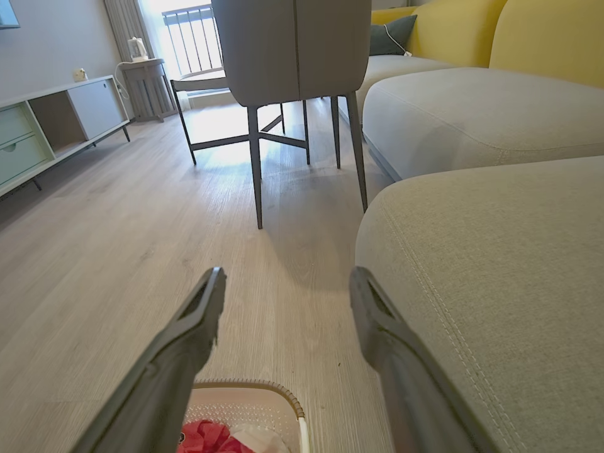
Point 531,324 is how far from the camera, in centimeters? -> 25.1 centimeters
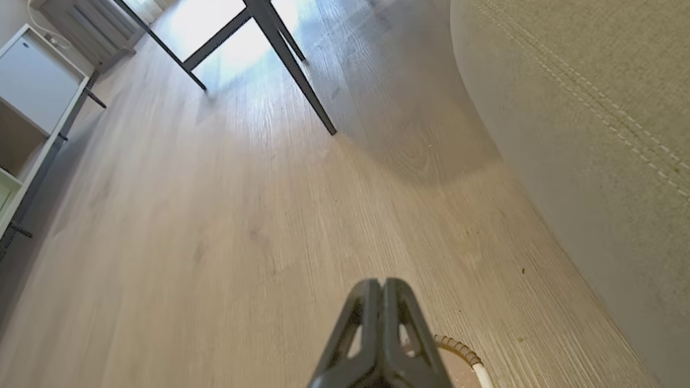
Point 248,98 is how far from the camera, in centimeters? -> 159.7 centimeters
